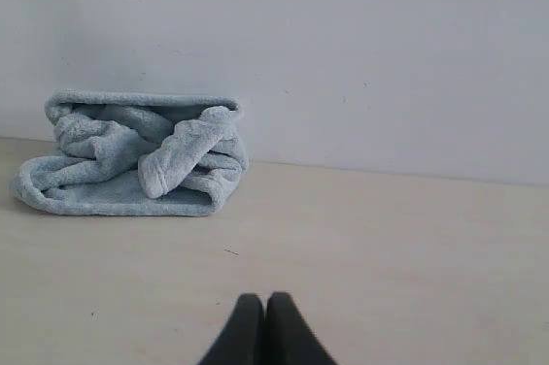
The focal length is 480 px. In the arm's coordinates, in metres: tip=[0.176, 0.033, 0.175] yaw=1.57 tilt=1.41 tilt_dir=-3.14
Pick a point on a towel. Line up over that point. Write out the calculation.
Towel: pixel (163, 172)
Spot straight below the gripper: below the picture
Gap right in the picture ≈ -0.116 m
Gap up in the picture ≈ 0.405 m
Picture right, in the arm's axes = (cos(yaw), sin(yaw)) = (cos(1.57), sin(1.57)) = (0.001, 1.000)
Picture up, in the arm's axes = (-sin(yaw), cos(yaw)) = (-1.000, 0.001)
Move = gap right × picture right + gap up × picture up = -0.116 × (0.001, 1.000) + 0.405 × (-1.000, 0.001) = (-0.405, -0.116) m
Goal = tip + move = (0.176, 0.033) + (-0.405, -0.116) = (-0.229, -0.083) m
Length of the move = √((-0.405)² + (-0.116)²) = 0.421 m
Lined up before moving (within 0.02 m)? 0.421 ≥ 0.02, so no
